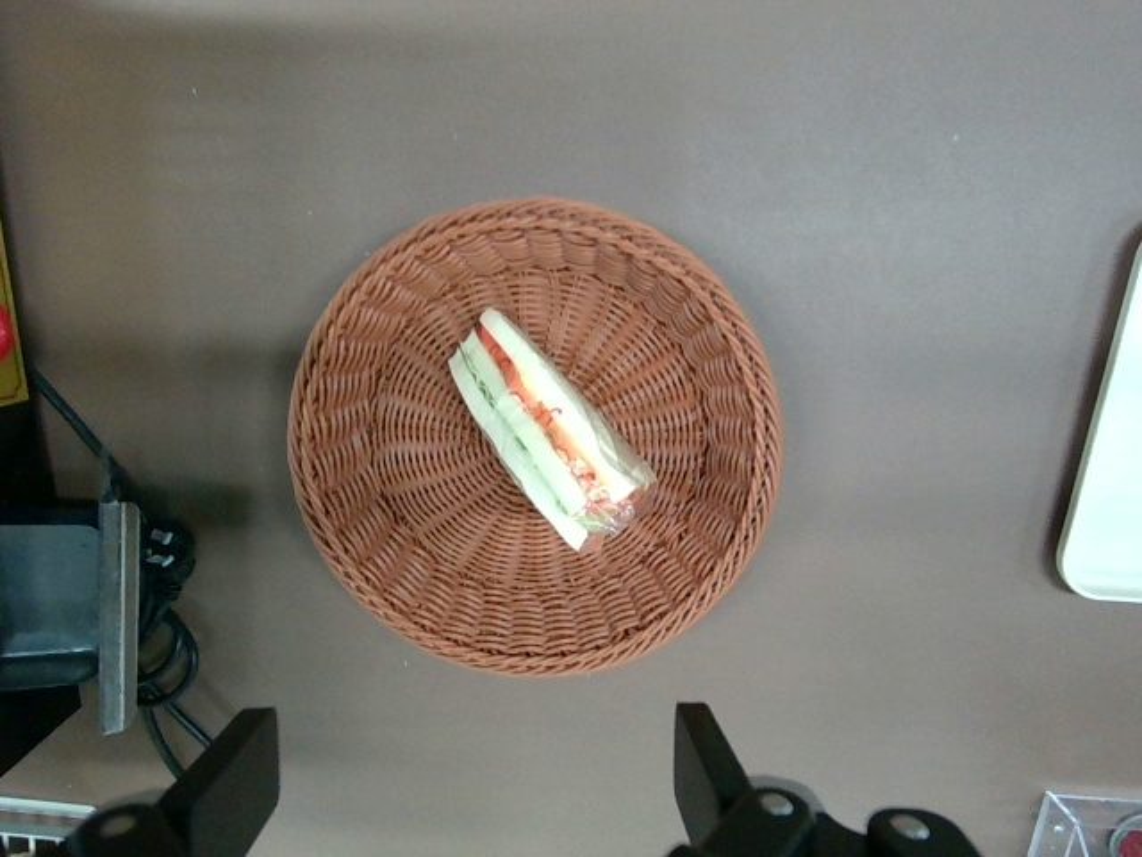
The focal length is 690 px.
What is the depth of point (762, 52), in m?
0.409
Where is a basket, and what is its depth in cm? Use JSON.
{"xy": [357, 518], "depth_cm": 44.4}
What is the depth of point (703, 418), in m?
0.453
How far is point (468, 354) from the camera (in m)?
0.415
